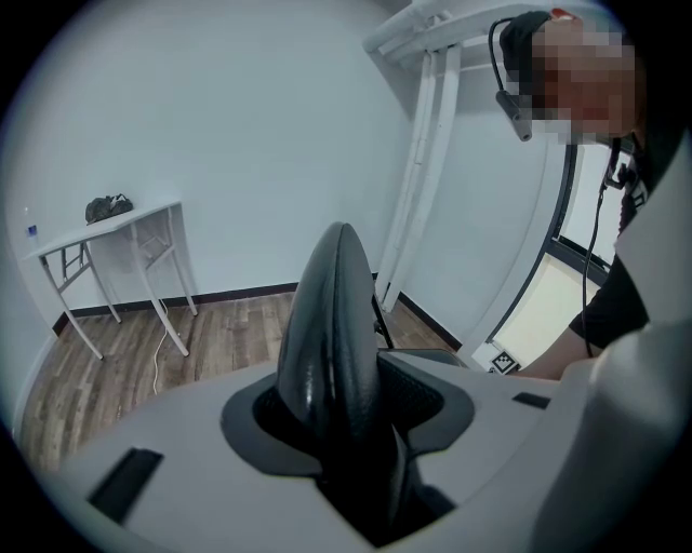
Prompt: In this picture, how far from the camera is the surface at 391,187? Give it in millimetres. Leave out the unit.
Response: 1281

Prompt: What's the camera's distance to the surface at 250,142? Give it in millimetres. Leave out the unit.
Response: 706

Prompt: Tell me the distance from the camera to the surface at 248,296. Give it in millimetres. Leave out the unit.
Response: 1182

Prompt: Depth reading at the surface at 369,243? Give it in millimetres. Leave out the unit.
Response: 1473

